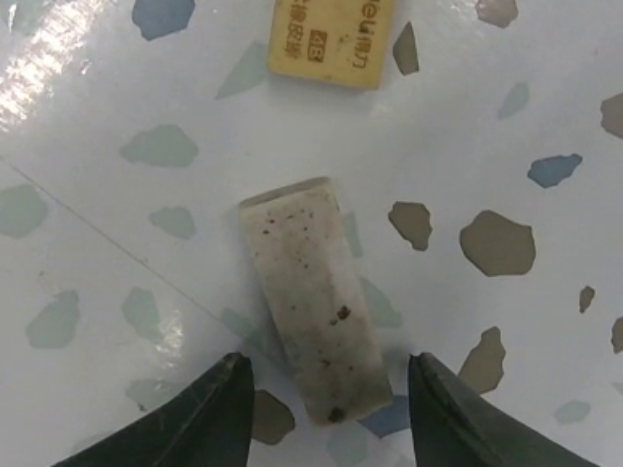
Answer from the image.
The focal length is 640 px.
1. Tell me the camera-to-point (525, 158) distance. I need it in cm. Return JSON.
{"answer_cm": 14.0}
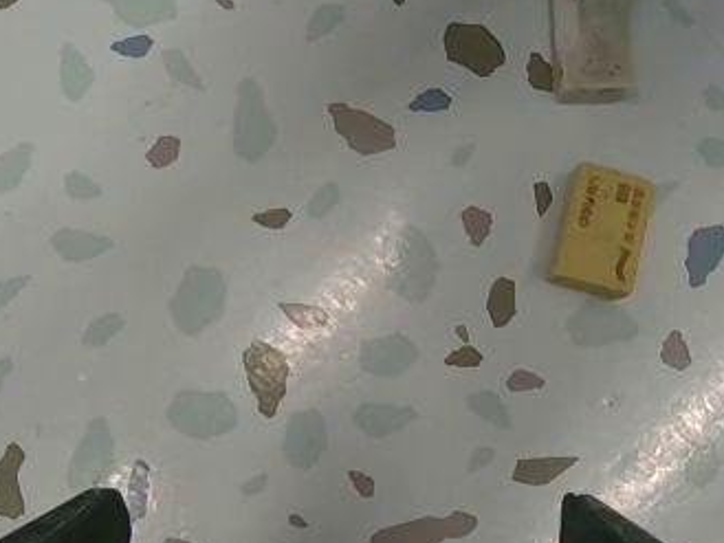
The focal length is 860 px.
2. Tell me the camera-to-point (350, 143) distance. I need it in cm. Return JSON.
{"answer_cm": 24.7}
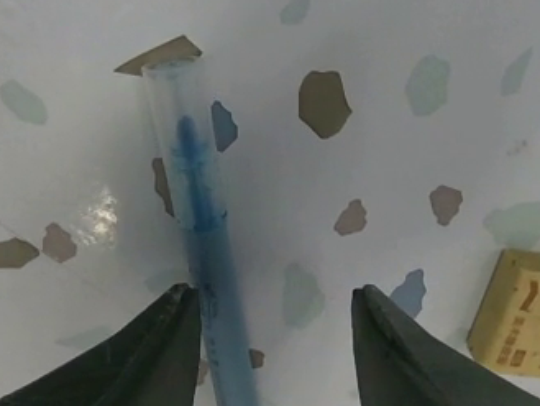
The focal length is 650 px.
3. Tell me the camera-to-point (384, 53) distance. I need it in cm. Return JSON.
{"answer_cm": 14.7}
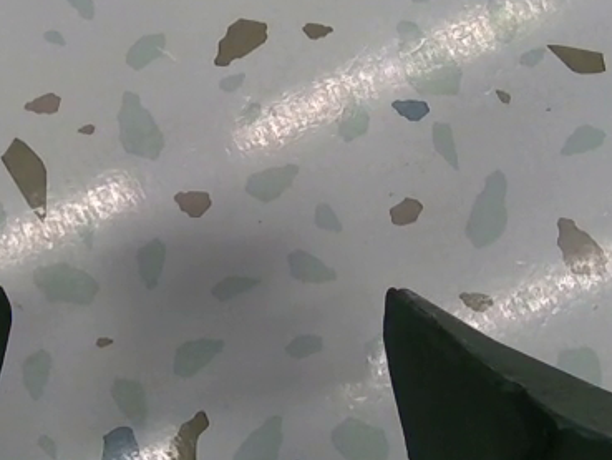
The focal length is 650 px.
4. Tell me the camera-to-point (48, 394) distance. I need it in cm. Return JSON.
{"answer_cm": 19.9}
